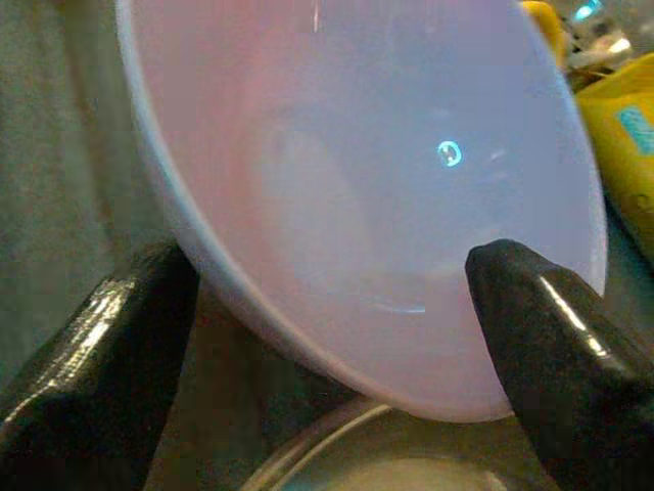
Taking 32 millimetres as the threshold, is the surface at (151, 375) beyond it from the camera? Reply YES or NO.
YES

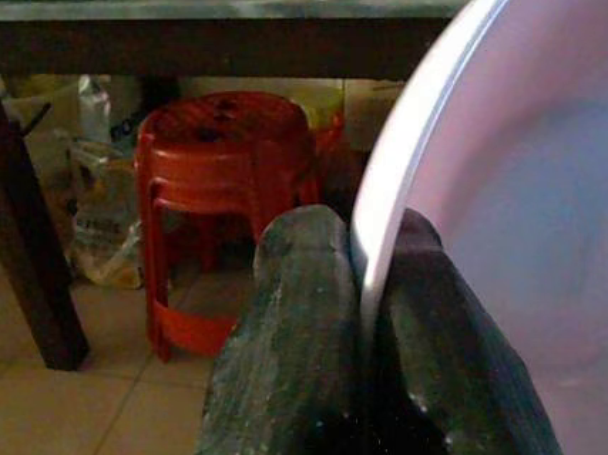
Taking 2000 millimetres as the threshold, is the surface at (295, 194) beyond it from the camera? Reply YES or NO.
NO

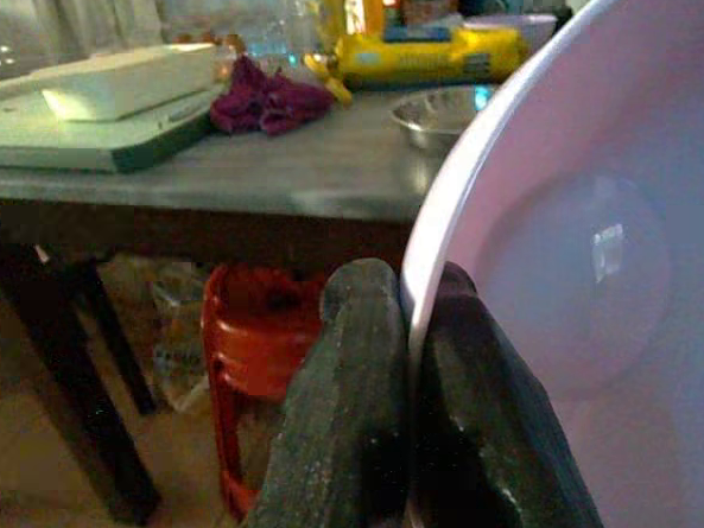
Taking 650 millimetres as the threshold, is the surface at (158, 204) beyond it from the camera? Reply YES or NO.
NO

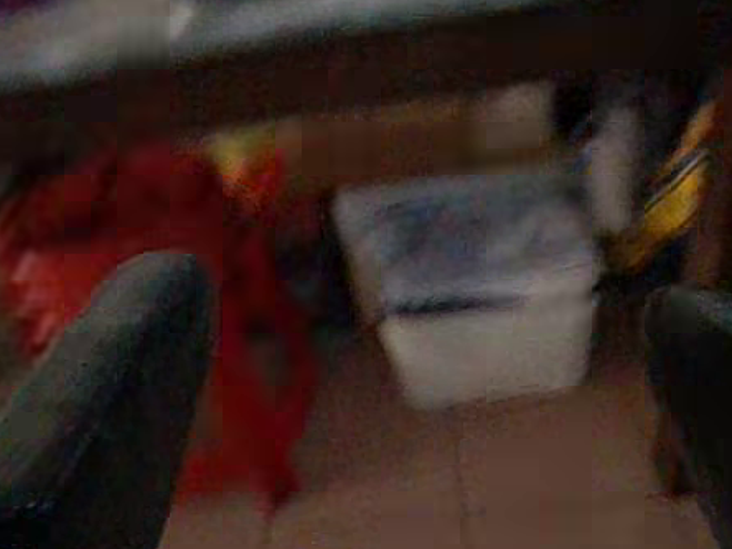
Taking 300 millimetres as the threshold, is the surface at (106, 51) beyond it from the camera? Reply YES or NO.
YES

